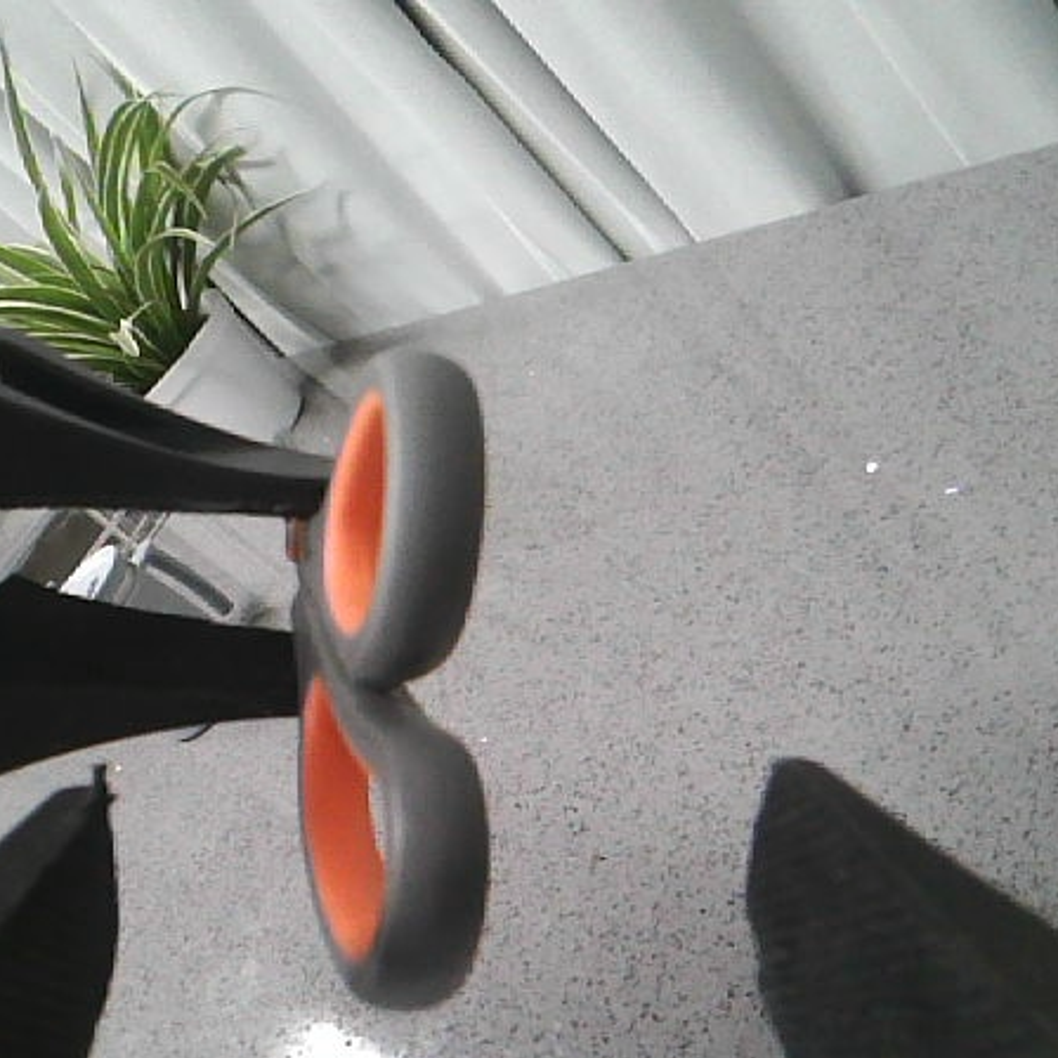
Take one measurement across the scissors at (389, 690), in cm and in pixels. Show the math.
Actual span ≈ 7.2 cm
Edge pixels: (385, 360), (393, 1004)
Span in the image = √((393 - 385)² + (1004 - 360)²) = 644 px
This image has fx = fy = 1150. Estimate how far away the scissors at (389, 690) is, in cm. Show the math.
Depth = focal length × actual span / span in the image = 1150 × 7.2 / 644 = 12.9 cm
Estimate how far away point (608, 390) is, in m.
0.72
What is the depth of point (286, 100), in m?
0.88
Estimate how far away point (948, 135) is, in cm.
58.1
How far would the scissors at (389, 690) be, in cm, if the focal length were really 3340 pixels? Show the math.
Depth = focal length × actual span / span in the image = 3340 × 7.2 / 644 = 37.3 cm
